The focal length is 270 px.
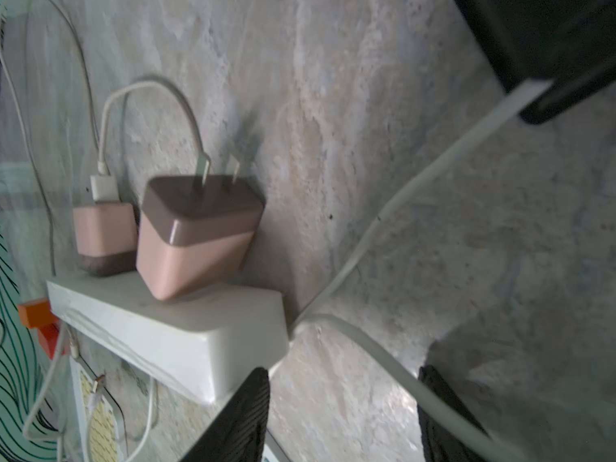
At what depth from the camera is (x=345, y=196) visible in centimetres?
10.1

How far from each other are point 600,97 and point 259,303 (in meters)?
0.118

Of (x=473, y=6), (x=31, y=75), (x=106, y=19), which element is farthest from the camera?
(x=31, y=75)

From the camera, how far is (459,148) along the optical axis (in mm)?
75

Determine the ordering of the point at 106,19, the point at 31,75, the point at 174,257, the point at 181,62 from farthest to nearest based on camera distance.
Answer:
1. the point at 31,75
2. the point at 106,19
3. the point at 181,62
4. the point at 174,257

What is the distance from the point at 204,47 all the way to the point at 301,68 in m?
0.061

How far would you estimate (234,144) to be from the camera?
0.435ft

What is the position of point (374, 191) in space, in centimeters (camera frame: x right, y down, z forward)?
(2.4, -1.3, 9.4)

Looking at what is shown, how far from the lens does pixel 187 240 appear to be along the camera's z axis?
0.352 feet

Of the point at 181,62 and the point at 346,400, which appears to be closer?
the point at 346,400

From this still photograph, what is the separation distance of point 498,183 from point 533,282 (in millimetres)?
28

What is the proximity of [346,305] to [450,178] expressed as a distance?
59 mm

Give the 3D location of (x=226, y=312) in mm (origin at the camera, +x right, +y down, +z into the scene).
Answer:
(-30, 29, 108)

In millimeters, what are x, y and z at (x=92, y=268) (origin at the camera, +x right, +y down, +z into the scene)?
(-145, 24, 205)

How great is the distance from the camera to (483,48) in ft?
0.215

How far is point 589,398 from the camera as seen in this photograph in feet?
0.217

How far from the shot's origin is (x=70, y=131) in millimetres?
250

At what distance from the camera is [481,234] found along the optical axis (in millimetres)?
76

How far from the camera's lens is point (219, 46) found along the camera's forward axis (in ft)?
0.422

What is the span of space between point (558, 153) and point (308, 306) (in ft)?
0.326

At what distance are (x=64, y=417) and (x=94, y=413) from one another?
9.22 inches

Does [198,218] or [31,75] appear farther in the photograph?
[31,75]

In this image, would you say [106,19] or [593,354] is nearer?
[593,354]
